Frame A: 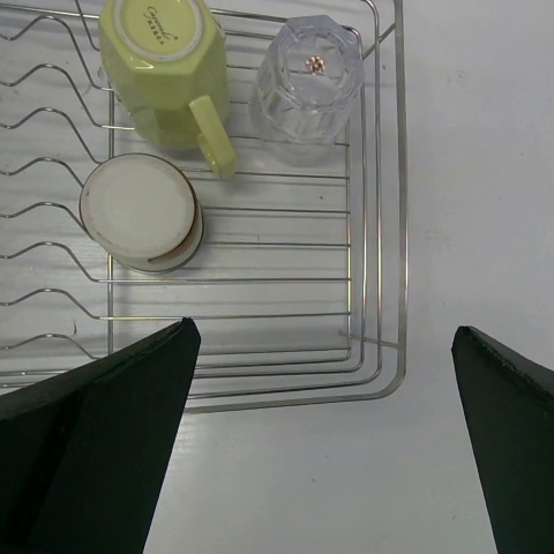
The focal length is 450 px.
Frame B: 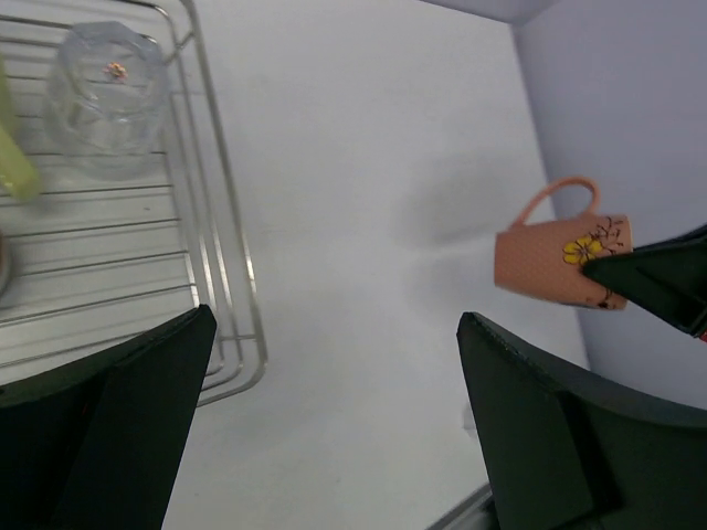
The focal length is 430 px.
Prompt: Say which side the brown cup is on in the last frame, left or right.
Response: right

